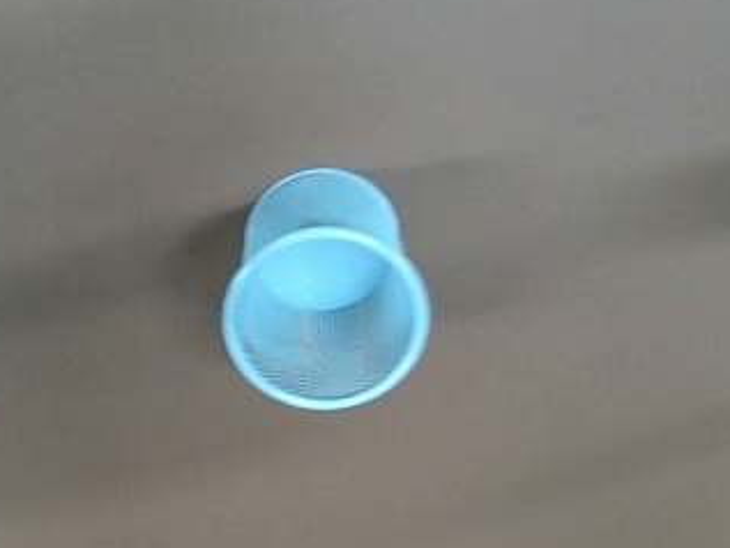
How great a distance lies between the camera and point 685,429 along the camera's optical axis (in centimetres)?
54.1

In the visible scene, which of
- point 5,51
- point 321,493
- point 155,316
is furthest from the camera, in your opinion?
point 321,493

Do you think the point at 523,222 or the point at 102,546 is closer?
the point at 523,222

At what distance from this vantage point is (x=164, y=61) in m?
0.431

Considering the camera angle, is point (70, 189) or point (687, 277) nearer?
point (70, 189)

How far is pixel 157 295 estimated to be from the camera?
18.90 inches

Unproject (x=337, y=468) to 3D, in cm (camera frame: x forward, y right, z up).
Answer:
(53.3, -1.7, -11.7)

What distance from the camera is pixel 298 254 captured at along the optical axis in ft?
1.535

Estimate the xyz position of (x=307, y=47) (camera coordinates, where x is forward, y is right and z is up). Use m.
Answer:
(0.434, -0.028, 0.110)

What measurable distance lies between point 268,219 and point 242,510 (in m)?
0.206

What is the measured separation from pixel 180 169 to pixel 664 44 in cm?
24.8

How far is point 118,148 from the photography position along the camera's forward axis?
0.445 metres

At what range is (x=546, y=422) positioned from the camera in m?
0.532

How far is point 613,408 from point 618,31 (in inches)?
8.55

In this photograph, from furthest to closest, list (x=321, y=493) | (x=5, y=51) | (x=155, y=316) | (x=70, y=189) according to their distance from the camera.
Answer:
1. (x=321, y=493)
2. (x=155, y=316)
3. (x=70, y=189)
4. (x=5, y=51)

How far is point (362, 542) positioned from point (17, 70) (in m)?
0.343

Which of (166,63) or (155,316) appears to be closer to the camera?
(166,63)

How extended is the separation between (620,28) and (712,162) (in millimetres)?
89

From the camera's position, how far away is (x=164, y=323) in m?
0.487

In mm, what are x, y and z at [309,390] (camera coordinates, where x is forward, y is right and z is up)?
(415, -26, -54)

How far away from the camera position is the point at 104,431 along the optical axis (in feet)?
1.676

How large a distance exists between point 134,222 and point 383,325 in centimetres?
14.1

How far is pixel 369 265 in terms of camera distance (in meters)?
0.469
